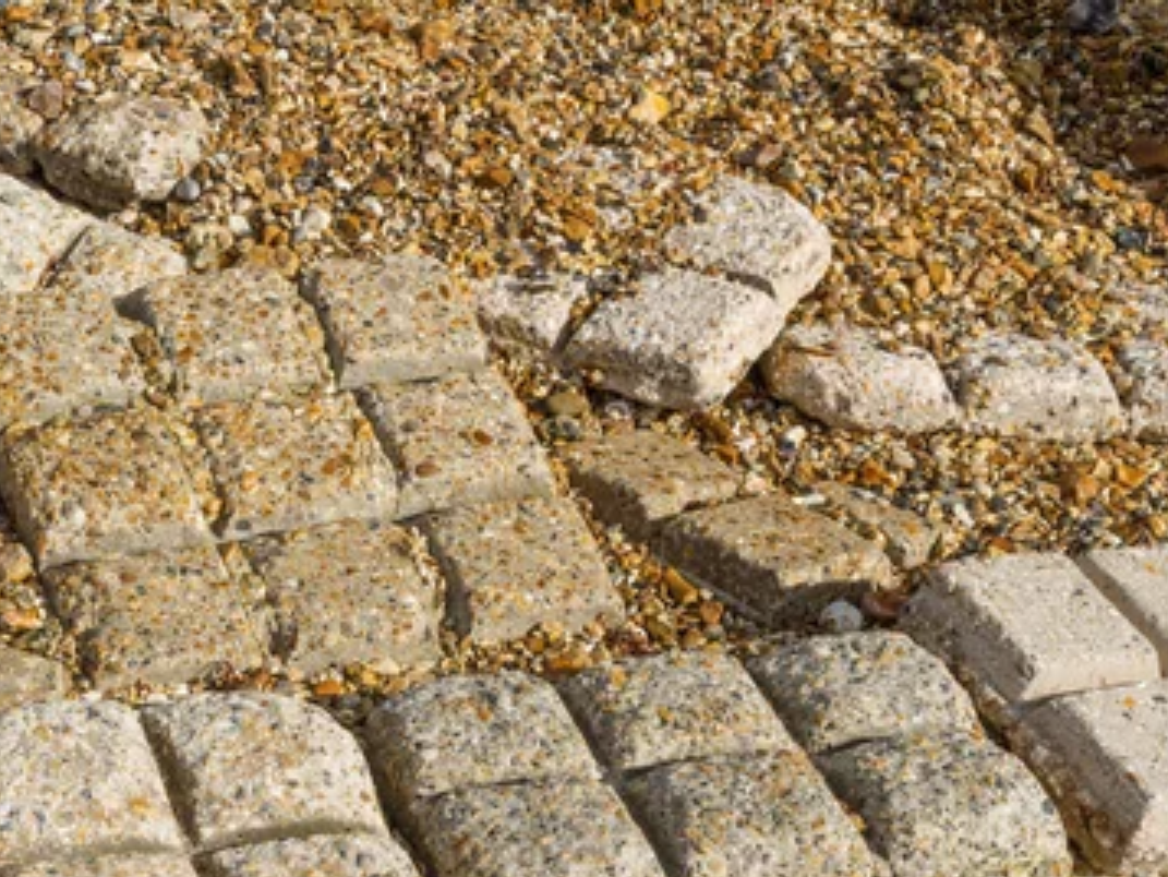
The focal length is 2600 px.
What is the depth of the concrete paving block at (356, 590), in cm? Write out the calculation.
Opposite edges: (265, 602), (439, 602)
True size: about 30.5 cm
Size in the image = 439 - 265 = 174 px
Distance = focal length * true size / size in the image = 2600 * 30.5 / 174 = 455.7 cm
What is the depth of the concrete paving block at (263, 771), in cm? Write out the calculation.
Opposite edges: (144, 709), (386, 830)
True size: about 42.4 cm
Size in the image = sqrt((386 - 144)^2 + (830 - 709)^2) = 271 px
Distance = focal length * true size / size in the image = 2600 * 42.4 / 271 = 406.8 cm
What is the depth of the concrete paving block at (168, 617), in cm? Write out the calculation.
Opposite edges: (63, 631), (252, 605)
True size: about 33.0 cm
Size in the image = sqrt((252 - 63)^2 + (631 - 605)^2) = 191 px
Distance = focal length * true size / size in the image = 2600 * 33.0 / 191 = 449.2 cm
